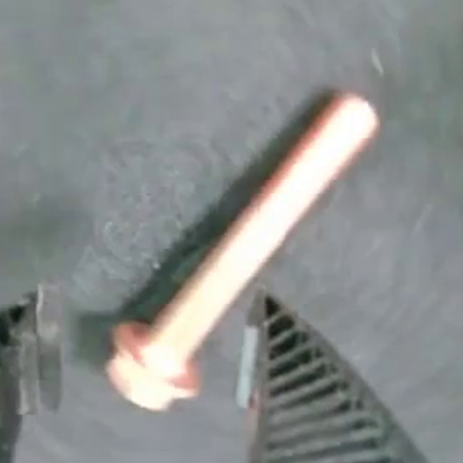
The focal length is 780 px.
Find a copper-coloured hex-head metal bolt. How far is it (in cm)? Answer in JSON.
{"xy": [151, 368], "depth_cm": 15.7}
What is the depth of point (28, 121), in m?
0.15
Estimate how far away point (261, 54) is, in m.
0.14
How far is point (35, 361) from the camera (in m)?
0.12
